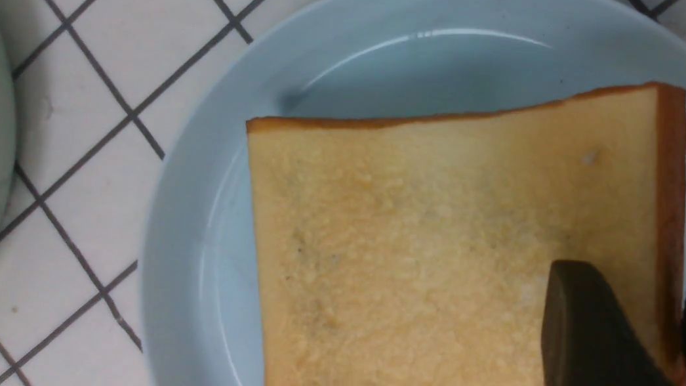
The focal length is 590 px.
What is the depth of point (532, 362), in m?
0.13
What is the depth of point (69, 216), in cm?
21.0
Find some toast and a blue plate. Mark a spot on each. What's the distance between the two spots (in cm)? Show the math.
Toast: pixel (422, 213), depth ≈ 13.6 cm
Blue plate: pixel (465, 40), depth ≈ 17.6 cm
Difference across the image ≈ 5.0 cm
Depth difference = 17.6 - 13.6 = 4.0 cm
Straight-line distance = sqrt(difference across the image^2 + depth difference^2) = sqrt(5.0^2 + 4.0^2) = 6.4 cm
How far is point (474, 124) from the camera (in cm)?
13.1
